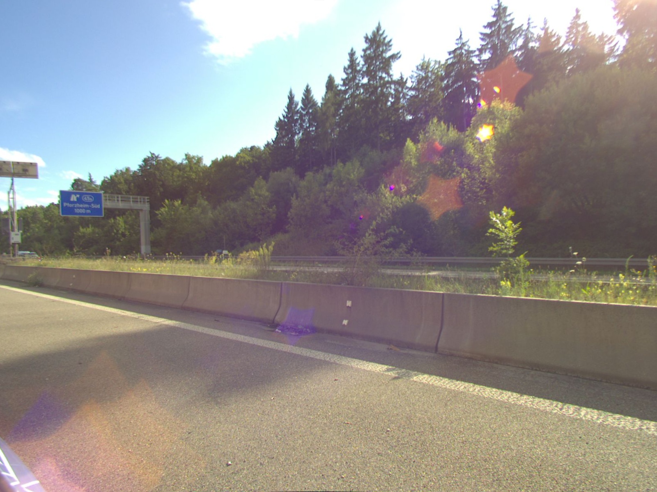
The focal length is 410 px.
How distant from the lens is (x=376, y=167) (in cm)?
4549

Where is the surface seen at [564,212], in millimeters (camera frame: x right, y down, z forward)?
(13053, -1780, 22859)

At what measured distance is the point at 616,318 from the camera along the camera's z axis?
4628mm

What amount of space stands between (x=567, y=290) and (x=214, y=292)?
288 inches

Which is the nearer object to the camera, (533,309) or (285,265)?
(533,309)

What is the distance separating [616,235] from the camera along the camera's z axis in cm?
2341

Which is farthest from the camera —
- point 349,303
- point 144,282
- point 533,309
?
point 144,282

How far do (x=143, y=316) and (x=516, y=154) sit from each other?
913 inches

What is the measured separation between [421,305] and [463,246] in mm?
24146

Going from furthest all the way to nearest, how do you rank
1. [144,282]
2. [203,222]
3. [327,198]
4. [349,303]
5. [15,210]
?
[203,222] → [327,198] → [15,210] → [144,282] → [349,303]

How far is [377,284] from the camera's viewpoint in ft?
23.6

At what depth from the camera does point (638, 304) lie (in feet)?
14.9

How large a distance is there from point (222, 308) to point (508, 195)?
21.9m

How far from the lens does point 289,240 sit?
1688 inches

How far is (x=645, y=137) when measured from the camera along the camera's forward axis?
65.7ft

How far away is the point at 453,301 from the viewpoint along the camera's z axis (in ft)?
19.2

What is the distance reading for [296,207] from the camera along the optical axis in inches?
1648

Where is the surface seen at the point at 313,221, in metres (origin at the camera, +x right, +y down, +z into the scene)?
(-1.47, -2.39, 40.48)

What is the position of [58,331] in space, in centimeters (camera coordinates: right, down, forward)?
(-513, 157, 772)

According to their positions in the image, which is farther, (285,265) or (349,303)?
(285,265)

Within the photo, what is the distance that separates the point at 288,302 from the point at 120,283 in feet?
26.0

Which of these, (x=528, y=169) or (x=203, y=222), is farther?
(x=203, y=222)

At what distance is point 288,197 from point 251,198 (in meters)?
7.63
